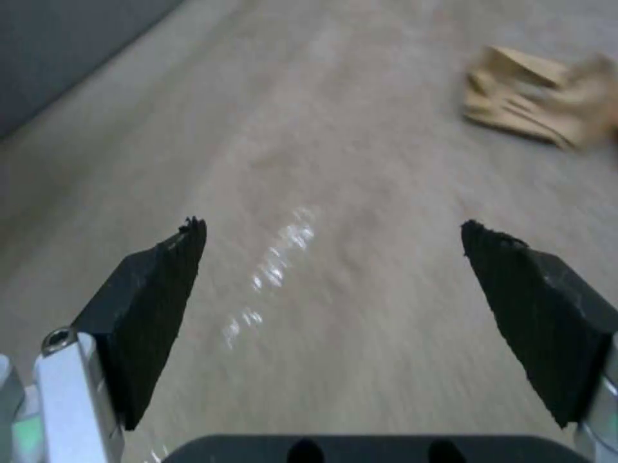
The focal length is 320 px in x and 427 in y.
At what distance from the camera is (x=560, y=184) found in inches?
13.87

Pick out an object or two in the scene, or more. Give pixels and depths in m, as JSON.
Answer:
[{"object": "brown paper scrap", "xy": [541, 96], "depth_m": 0.361}]

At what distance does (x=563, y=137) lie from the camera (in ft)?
1.18

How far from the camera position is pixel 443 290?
309 millimetres

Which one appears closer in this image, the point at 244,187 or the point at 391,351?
the point at 391,351

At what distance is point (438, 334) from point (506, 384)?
6.0cm

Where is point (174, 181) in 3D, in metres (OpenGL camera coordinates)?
(-0.181, 0.051, -0.416)

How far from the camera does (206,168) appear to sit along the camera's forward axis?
1.381ft

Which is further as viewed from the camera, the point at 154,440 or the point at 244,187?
the point at 244,187

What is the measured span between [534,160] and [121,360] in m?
0.44

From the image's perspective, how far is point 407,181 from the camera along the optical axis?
0.38 meters

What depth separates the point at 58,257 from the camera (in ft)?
1.23

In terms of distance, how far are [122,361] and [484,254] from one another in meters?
0.11

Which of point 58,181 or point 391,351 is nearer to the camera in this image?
point 391,351

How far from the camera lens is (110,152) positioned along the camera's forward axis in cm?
45.5

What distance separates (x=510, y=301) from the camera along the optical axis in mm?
97

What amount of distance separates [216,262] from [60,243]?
0.687 ft

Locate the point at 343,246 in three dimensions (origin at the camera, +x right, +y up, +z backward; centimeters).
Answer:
(3.6, -1.2, -34.4)
